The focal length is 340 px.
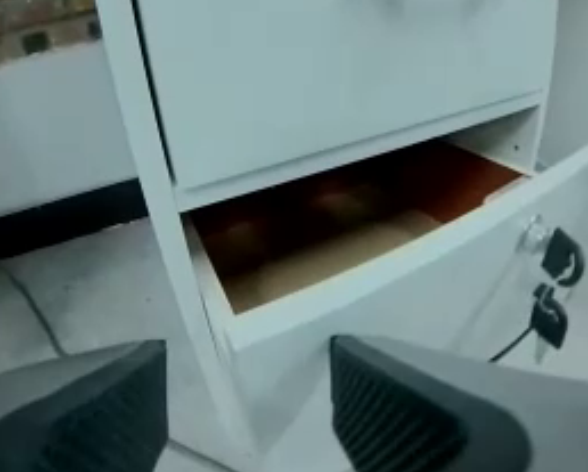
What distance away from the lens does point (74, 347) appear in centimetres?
39.2

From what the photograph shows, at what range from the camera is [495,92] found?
20.8cm

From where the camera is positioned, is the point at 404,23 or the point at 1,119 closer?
the point at 404,23

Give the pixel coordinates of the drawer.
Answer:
(461, 256)

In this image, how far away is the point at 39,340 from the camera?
392 millimetres

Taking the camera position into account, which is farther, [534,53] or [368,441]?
[534,53]

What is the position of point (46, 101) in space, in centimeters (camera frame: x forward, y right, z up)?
(45.0, -40.9, 21.2)

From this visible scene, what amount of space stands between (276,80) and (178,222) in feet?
0.241

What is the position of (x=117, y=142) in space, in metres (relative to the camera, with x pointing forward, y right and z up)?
(0.538, -0.310, 0.158)

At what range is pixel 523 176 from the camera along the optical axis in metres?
0.284

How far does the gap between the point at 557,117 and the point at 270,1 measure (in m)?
0.808

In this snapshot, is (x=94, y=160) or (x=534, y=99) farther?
(x=94, y=160)

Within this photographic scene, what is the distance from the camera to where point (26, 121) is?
44.7 cm

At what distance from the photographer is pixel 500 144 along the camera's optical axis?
0.976ft

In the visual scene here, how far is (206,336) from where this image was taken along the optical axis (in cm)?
19.1

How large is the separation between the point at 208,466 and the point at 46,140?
21.17 inches

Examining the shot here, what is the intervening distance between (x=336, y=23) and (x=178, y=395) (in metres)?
0.376

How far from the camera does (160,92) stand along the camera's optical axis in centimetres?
11.1
